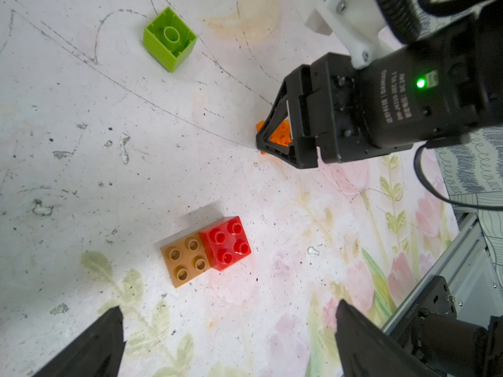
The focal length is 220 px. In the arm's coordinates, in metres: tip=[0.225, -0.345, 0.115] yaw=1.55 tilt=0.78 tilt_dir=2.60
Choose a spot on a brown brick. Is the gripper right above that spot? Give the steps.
Brown brick: at (186, 264)
Where the gripper would land: (178, 282)
Error right in the picture ≈ 0.006 m
Error up in the picture ≈ 0.013 m
Picture right, in the arm's axes = (cos(yaw), sin(yaw)) = (cos(1.55), sin(1.55)) = (0.021, 1.000)
Picture up, in the arm's axes = (-sin(yaw), cos(yaw)) = (-1.000, 0.021)
Move = error right · picture right + error up · picture up = 0.006 · (0.021, 1.000) + 0.013 · (-1.000, 0.021) = (-0.013, 0.006) m
New position = tip + move = (0.225, -0.345) + (-0.013, 0.006) = (0.212, -0.339) m
Length of the move = √((-0.013)² + 0.006²) = 0.014 m
Lined up (within 0.02 m)? 0.014 < 0.02, so yes
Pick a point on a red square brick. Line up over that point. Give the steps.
Red square brick: at (226, 242)
Where the gripper would land: (178, 282)
Error right in the picture ≈ 0.031 m
Error up in the picture ≈ 0.030 m
Picture right, in the arm's axes = (cos(yaw), sin(yaw)) = (cos(1.55), sin(1.55)) = (0.021, 1.000)
Picture up, in the arm's axes = (-sin(yaw), cos(yaw)) = (-1.000, 0.021)
Move = error right · picture right + error up · picture up = 0.031 · (0.021, 1.000) + 0.030 · (-1.000, 0.021) = (-0.029, 0.032) m
New position = tip + move = (0.225, -0.345) + (-0.029, 0.032) = (0.196, -0.313) m
Length of the move = √((-0.029)² + 0.032²) = 0.043 m
Lined up to begin with (within 0.02 m)? 0.043 ≥ 0.02, so no
